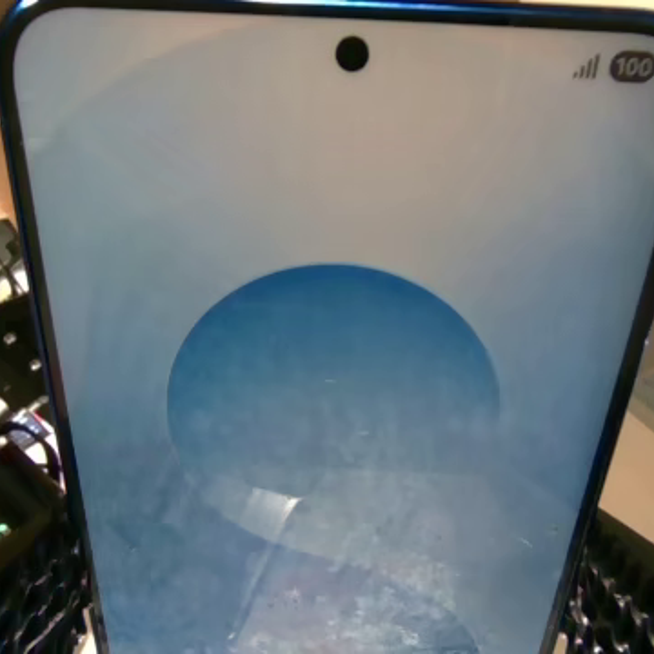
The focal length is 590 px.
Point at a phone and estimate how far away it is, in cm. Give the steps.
Pixel: (351, 191)
Opposite edges: (40, 327), (647, 327)
Size in the image = 647 - 40 = 607 px
Actual size ≈ 7.7 cm
Depth = focal length × actual size / size in the image = 590 × 7.7 / 607 = 7.5 cm
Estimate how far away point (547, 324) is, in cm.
7.4
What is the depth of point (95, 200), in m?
0.070
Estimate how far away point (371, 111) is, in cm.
6.5
